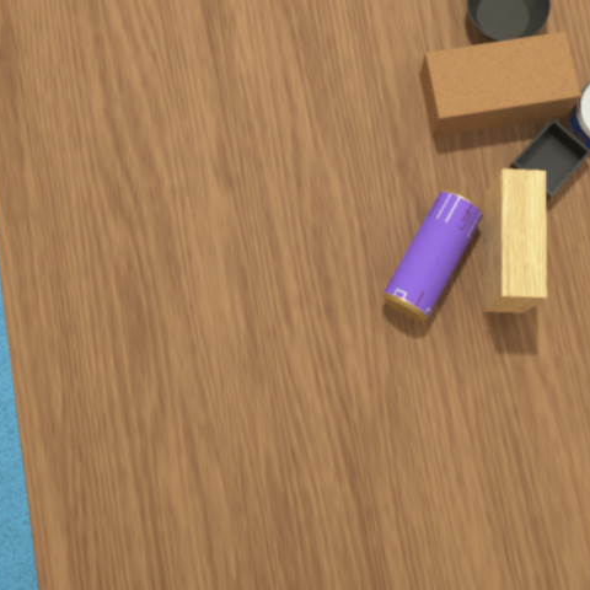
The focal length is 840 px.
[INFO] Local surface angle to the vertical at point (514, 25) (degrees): 90
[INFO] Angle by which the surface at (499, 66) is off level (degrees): 0
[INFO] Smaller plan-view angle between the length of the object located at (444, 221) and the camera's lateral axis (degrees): 60
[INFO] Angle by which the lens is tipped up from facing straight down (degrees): 10
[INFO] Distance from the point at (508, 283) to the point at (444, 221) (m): 0.102
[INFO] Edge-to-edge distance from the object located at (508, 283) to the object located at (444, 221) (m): 0.006
